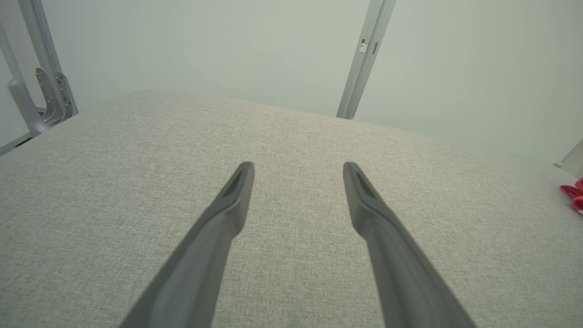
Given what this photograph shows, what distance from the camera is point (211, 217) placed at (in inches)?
2.87

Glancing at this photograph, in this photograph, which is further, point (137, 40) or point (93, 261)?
point (137, 40)

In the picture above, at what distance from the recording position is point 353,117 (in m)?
0.812

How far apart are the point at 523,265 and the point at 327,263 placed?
21.9 cm

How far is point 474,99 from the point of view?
76.7 cm

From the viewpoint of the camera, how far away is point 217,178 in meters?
0.250

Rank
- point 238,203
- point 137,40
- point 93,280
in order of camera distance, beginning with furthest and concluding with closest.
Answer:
point 137,40
point 93,280
point 238,203

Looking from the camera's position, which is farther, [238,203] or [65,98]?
[65,98]

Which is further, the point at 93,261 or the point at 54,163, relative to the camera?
the point at 54,163

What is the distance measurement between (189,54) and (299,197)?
0.668 metres

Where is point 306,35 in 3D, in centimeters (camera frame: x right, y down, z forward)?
(4.0, -35.5, 66.4)

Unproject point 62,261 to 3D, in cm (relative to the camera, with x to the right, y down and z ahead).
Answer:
(-17.7, 8.2, 15.8)

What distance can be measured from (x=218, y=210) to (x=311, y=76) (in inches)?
28.13

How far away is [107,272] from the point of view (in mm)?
159

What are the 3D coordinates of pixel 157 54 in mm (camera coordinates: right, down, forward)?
(-430, -318, 694)

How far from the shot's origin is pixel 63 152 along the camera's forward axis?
9.91 inches

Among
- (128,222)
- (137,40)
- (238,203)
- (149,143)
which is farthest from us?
(137,40)

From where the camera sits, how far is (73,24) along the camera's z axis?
641 millimetres

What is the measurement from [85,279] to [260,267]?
12.9cm

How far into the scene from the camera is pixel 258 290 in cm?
16.9

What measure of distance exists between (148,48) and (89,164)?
60.7 cm

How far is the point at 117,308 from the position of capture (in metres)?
0.144

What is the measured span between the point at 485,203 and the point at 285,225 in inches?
11.11
